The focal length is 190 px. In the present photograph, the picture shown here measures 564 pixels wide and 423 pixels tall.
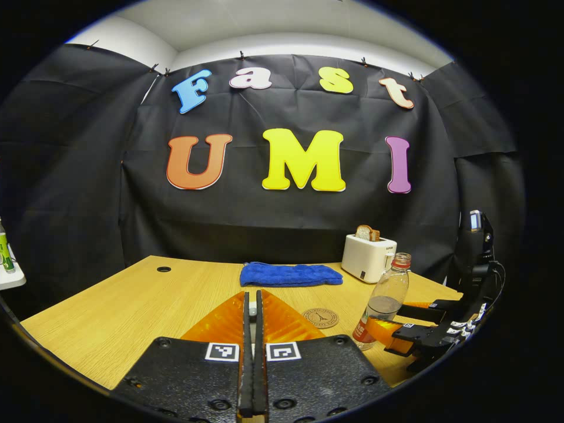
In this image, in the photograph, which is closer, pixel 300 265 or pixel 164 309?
pixel 164 309

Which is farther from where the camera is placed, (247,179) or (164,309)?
(247,179)

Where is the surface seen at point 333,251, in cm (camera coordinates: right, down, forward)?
(22.1, 18.5, 75.0)

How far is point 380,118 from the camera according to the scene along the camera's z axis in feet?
2.457

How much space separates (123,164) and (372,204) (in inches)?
46.47

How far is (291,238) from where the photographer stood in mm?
725

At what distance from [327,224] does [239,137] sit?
0.556m

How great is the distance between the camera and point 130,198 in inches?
26.66

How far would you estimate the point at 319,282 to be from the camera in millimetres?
568

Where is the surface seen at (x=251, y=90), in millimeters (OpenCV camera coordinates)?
(-127, -699, 756)

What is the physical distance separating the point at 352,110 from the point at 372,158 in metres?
0.305

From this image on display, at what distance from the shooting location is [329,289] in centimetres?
52.9

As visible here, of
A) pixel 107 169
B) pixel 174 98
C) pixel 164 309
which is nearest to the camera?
pixel 164 309

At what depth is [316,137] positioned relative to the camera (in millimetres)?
745

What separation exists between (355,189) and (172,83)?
4.116 feet

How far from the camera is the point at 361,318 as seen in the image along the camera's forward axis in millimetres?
267

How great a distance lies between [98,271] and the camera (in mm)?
485

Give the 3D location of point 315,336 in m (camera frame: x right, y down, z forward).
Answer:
(0.022, 0.078, 0.081)

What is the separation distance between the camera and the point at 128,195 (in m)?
0.670

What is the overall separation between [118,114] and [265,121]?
0.770 meters

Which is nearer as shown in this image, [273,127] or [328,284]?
[328,284]

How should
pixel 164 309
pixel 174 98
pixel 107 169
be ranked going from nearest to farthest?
1. pixel 164 309
2. pixel 107 169
3. pixel 174 98

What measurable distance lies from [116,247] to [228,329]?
89.8 cm
